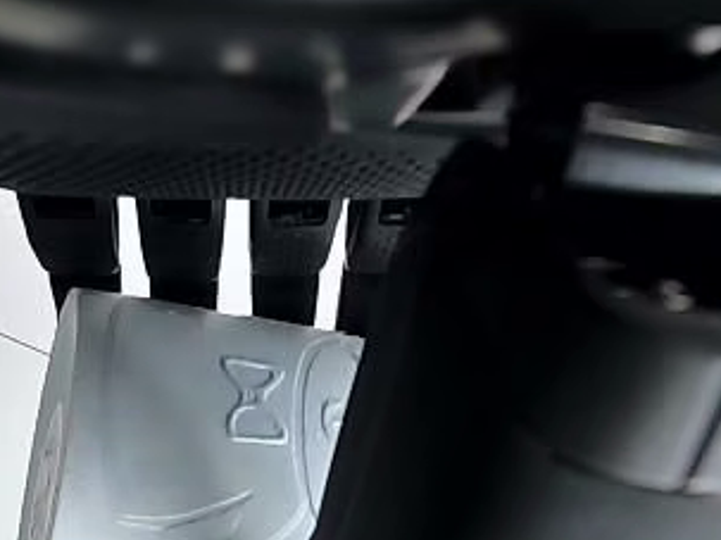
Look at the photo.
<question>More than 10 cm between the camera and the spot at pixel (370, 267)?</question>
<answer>yes</answer>
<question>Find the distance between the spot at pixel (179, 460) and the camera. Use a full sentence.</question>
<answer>Looking through the camera, the spot at pixel (179, 460) is about 10.2 cm away.</answer>
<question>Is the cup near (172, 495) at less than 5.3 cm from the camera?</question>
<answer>no</answer>
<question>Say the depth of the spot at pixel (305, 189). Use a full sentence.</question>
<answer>The spot at pixel (305, 189) is at a depth of 8.7 cm.</answer>
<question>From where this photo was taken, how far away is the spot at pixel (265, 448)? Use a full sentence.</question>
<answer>In this image, the depth of the spot at pixel (265, 448) is roughly 10.7 cm.</answer>
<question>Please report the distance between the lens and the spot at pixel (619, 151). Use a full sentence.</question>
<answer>The spot at pixel (619, 151) appears at a camera distance of 5.0 cm.</answer>
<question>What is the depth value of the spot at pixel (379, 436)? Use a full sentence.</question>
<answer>From where the picture was taken, the spot at pixel (379, 436) is about 5.5 cm away.</answer>
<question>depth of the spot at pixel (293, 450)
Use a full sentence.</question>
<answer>Measured from the camera, the spot at pixel (293, 450) is 10.8 cm away.</answer>
